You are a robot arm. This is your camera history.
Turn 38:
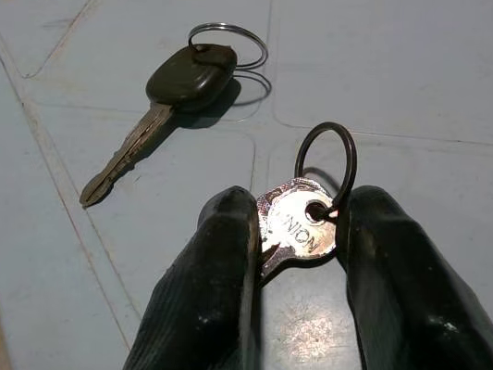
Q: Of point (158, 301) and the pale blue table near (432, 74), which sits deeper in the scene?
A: the pale blue table near (432, 74)
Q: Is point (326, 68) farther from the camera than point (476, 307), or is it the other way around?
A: point (326, 68)
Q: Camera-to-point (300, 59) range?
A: 15.6 centimeters
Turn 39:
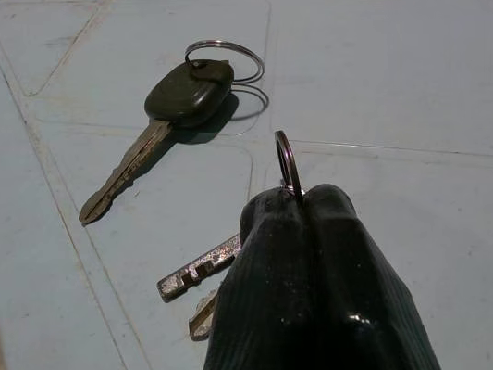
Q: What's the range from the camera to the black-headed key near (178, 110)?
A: 13.8 centimeters
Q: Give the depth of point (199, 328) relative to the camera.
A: 9.8 centimeters
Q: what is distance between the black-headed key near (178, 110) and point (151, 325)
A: 7.4 centimeters
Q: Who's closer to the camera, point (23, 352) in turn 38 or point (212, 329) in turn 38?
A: point (212, 329) in turn 38
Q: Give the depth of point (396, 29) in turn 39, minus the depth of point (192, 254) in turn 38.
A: 9.1 centimeters
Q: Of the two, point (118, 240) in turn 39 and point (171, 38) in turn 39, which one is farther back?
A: point (171, 38) in turn 39
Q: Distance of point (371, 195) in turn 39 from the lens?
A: 11.6 centimeters
